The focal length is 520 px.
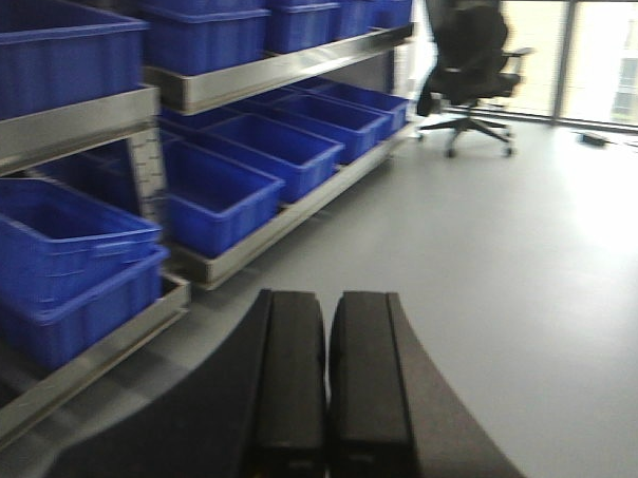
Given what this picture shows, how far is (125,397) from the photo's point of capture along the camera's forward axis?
5.662 feet

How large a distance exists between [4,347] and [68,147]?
653mm

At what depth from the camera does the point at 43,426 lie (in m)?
1.64

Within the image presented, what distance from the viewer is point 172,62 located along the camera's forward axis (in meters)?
1.03

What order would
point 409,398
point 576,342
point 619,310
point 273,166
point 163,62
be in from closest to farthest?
1. point 409,398
2. point 163,62
3. point 576,342
4. point 619,310
5. point 273,166

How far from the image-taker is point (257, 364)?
90 millimetres

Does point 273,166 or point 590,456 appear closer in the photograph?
point 590,456

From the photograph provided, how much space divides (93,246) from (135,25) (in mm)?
563

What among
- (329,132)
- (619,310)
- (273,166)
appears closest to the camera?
(619,310)

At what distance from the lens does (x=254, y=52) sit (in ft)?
3.88

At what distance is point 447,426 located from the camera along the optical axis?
78 millimetres

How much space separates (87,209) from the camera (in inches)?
58.16

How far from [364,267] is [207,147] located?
90.3 centimetres

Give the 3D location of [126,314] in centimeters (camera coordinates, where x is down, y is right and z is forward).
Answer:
(22.7, -57.6, 157.3)

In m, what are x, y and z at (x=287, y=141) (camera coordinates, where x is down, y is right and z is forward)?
(-0.466, -0.149, 2.473)

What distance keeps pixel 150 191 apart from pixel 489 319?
1.07 metres

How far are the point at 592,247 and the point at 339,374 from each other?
228.9cm

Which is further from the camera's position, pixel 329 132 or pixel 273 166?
pixel 329 132

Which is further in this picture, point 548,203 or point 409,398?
point 548,203

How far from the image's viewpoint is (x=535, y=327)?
1432mm

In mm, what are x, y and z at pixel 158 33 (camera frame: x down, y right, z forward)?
(-591, -458, 1469)

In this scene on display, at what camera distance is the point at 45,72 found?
1131mm

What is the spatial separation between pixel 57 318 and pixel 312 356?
1351mm
